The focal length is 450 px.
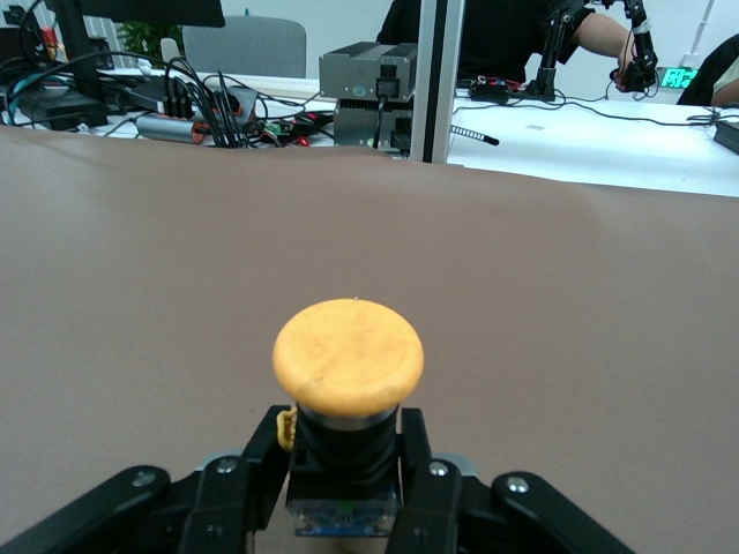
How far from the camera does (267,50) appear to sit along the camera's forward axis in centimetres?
155.9

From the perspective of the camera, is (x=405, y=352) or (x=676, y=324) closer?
(x=405, y=352)

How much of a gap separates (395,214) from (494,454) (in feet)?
0.849

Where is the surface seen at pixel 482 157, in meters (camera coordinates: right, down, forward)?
(0.151, -0.172, 0.619)

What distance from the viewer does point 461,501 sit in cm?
10.8

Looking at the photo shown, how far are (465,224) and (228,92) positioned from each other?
47.4 centimetres

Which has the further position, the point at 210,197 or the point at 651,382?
the point at 210,197

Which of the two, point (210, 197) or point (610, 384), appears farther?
point (210, 197)

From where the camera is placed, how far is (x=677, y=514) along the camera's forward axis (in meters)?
0.176

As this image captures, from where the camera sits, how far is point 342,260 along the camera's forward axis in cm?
33.9

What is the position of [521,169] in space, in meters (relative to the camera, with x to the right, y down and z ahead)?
(0.194, -0.147, 0.583)

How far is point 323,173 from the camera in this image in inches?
19.65

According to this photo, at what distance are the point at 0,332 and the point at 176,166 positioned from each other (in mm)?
304

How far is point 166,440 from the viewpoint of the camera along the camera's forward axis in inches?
7.75

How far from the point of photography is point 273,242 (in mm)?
360

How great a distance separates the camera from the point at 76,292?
0.292 metres

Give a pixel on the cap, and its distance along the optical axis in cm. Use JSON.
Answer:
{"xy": [348, 356], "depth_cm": 11.6}

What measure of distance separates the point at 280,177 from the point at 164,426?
0.339 m
